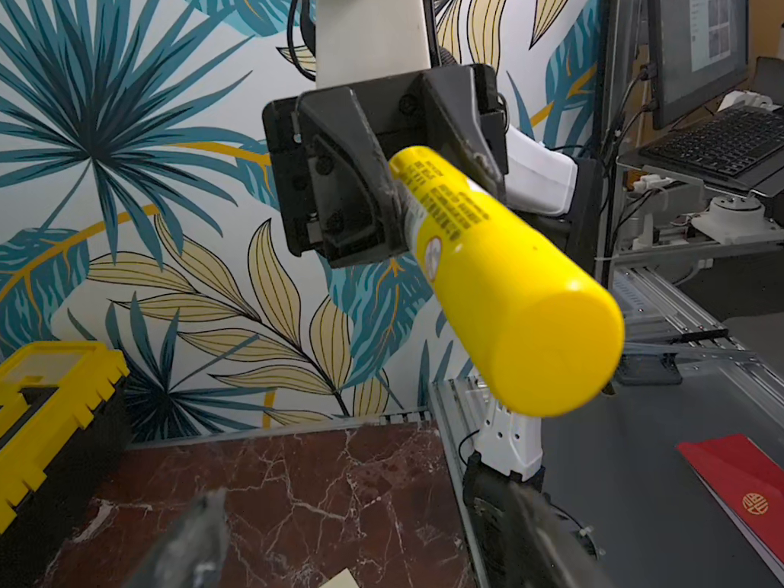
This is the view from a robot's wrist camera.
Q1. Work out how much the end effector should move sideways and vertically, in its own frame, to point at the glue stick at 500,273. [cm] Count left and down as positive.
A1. [-2.4, -4.1]

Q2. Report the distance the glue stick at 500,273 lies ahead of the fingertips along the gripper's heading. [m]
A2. 0.012

